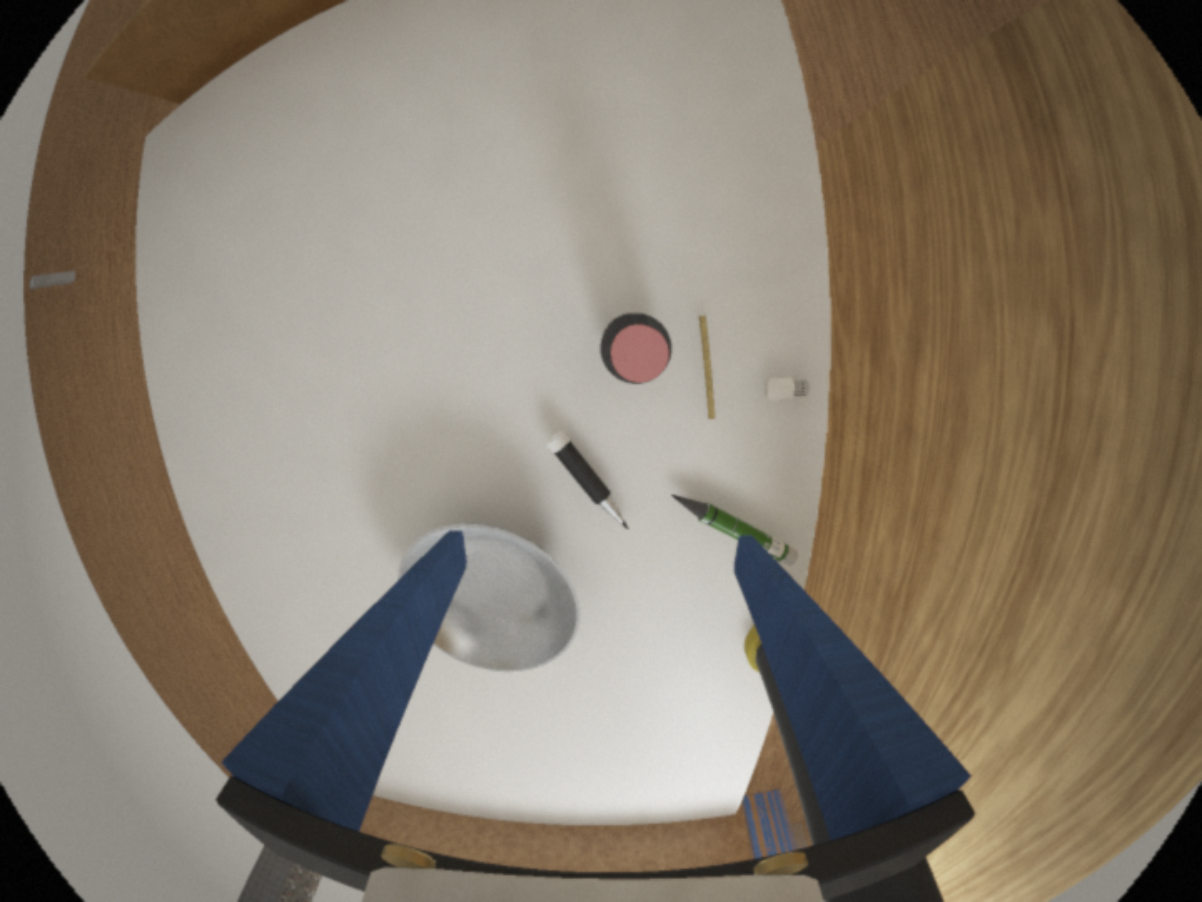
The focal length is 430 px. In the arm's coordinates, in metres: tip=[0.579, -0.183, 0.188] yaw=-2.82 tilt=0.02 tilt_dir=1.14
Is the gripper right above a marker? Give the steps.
Marker: at (585, 475)
Going straight down, the gripper lands at: (607, 398)
Error right in the picture ≈ -0.017 m
Error up in the picture ≈ -0.060 m
Picture right, in the arm's axes = (cos(yaw), sin(yaw)) = (cos(-2.82), sin(-2.82)) = (-0.949, -0.316)
Picture up, in the arm's axes = (-sin(yaw), cos(yaw)) = (0.316, -0.949)
Move = error right × picture right + error up × picture up = -0.017 × (-0.949, -0.316) + (-0.060) × (0.316, -0.949) = (-0.003, 0.062) m
New position = tip + move = (0.579, -0.183) + (-0.003, 0.062) = (0.576, -0.121) m
Length of the move = √((-0.003)² + 0.062²) = 0.062 m
Lined up (within 0.02 m)? 0.062 ≥ 0.02, so no
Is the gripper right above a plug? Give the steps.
Plug: at (785, 388)
Going straight down, the gripper lands at: (607, 398)
Error right in the picture ≈ 0.144 m
Error up in the picture ≈ 0.016 m
Picture right, in the arm's axes = (cos(yaw), sin(yaw)) = (cos(-2.82), sin(-2.82)) = (-0.949, -0.316)
Picture up, in the arm's axes = (-sin(yaw), cos(yaw)) = (0.316, -0.949)
Move = error right × picture right + error up × picture up = 0.144 × (-0.949, -0.316) + 0.016 × (0.316, -0.949) = (-0.132, -0.061) m
New position = tip + move = (0.579, -0.183) + (-0.132, -0.061) = (0.447, -0.244) m
Length of the move = √((-0.132)² + (-0.061)²) = 0.145 m
Lined up (within 0.02 m)? 0.145 ≥ 0.02, so no
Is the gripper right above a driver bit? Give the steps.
Driver bit: at (707, 366)
Going straight down, the gripper lands at: (607, 398)
Error right in the picture ≈ 0.078 m
Error up in the picture ≈ 0.029 m
Picture right, in the arm's axes = (cos(yaw), sin(yaw)) = (cos(-2.82), sin(-2.82)) = (-0.949, -0.316)
Picture up, in the arm's axes = (-sin(yaw), cos(yaw)) = (0.316, -0.949)
Move = error right × picture right + error up × picture up = 0.078 × (-0.949, -0.316) + 0.029 × (0.316, -0.949) = (-0.065, -0.052) m
New position = tip + move = (0.579, -0.183) + (-0.065, -0.052) = (0.514, -0.235) m
Length of the move = √((-0.065)² + (-0.052)²) = 0.083 m
Lined up (within 0.02 m)? 0.083 ≥ 0.02, so no
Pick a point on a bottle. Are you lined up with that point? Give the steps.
Bottle: at (635, 348)
Going straight down, the gripper lands at: (607, 398)
Error right in the picture ≈ 0.015 m
Error up in the picture ≈ 0.050 m
Picture right, in the arm's axes = (cos(yaw), sin(yaw)) = (cos(-2.82), sin(-2.82)) = (-0.949, -0.316)
Picture up, in the arm's axes = (-sin(yaw), cos(yaw)) = (0.316, -0.949)
Move = error right × picture right + error up × picture up = 0.015 × (-0.949, -0.316) + 0.050 × (0.316, -0.949) = (0.002, -0.052) m
New position = tip + move = (0.579, -0.183) + (0.002, -0.052) = (0.581, -0.235) m
Length of the move = √(0.002² + (-0.052)²) = 0.052 m
Lined up (within 0.02 m)? 0.052 ≥ 0.02, so no
